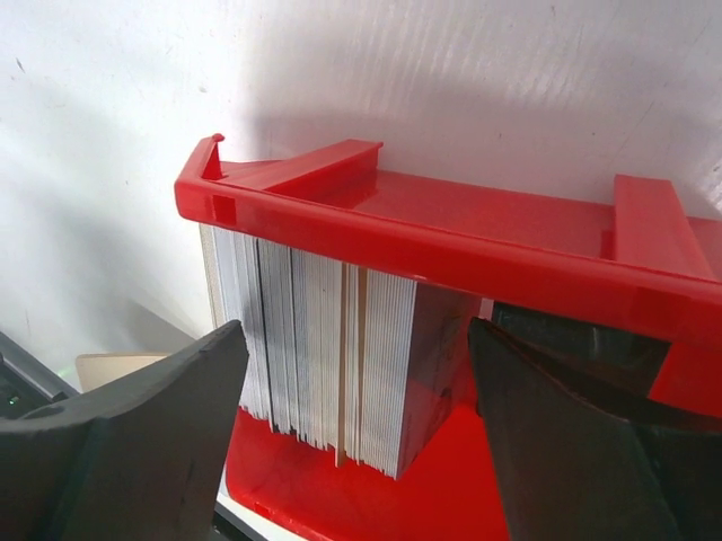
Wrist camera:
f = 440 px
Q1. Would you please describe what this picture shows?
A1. Two dark gripper fingers are positioned on either side of a stack of thin cards standing in a red plastic holder on a scuffed white surface.

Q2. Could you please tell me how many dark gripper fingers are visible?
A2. Two gripper fingers.

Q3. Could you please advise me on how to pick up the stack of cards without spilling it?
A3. Grip the stack firmly from both sides and lift it slowly so the cards stay together.

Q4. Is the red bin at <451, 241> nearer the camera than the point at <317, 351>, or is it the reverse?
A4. red bin

